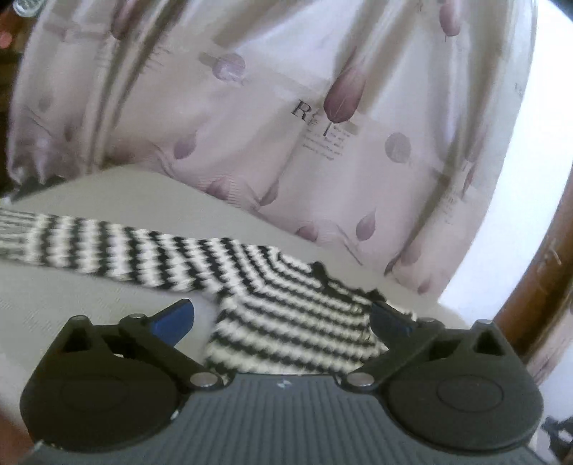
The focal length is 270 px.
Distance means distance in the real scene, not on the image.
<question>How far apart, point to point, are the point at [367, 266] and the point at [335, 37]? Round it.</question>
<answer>That's roughly 63 centimetres.</answer>
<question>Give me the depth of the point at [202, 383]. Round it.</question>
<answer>6 centimetres or so.</answer>
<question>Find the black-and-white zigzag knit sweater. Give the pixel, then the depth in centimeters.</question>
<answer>[287, 315], 37 centimetres</answer>
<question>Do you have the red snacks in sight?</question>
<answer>no</answer>
